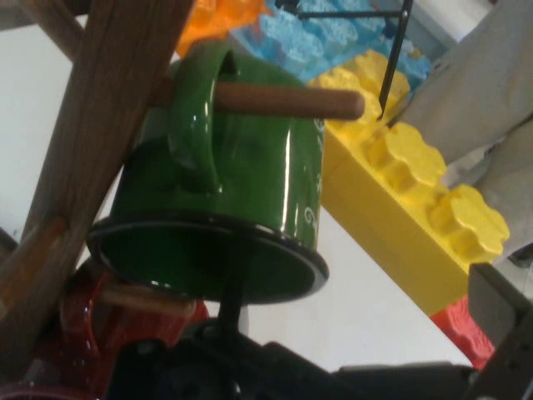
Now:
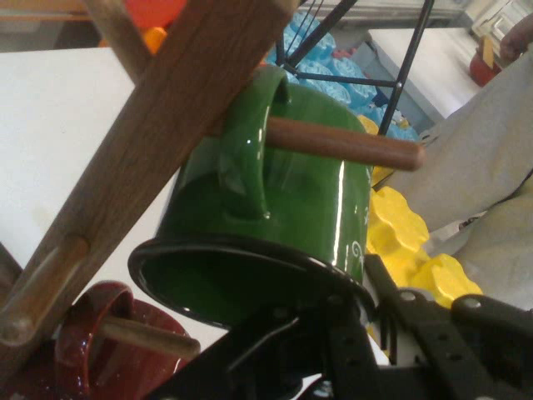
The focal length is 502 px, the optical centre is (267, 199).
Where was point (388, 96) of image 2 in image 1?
[396, 26]
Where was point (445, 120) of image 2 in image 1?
[457, 45]
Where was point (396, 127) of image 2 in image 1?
[407, 58]
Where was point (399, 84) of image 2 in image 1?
[404, 13]
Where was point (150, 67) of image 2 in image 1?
[80, 46]
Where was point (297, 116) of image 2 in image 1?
[246, 75]
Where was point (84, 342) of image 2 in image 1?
[86, 310]
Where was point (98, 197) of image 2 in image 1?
[64, 176]
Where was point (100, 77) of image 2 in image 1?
hidden
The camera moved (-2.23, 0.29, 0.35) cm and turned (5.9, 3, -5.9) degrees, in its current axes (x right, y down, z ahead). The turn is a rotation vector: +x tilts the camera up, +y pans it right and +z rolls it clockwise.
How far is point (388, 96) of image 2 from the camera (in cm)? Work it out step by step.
In image 1: (396, 26)
Lens distortion: small
With the camera's turn undone = (396, 26) rotated by (-5.9, -3, 5.9) degrees = (379, 96)
Disparity in x = 379 - 388 = -9 px, too small to triangulate
Estimated depth ≈ 122.2 cm
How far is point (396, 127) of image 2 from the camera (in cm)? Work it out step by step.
In image 1: (407, 58)
Lens distortion: small
With the camera's turn undone = (407, 58) rotated by (-5.9, -3, 5.9) degrees = (387, 127)
Disparity in x = 387 - 396 = -9 px, too small to triangulate
Estimated depth ≈ 119.1 cm
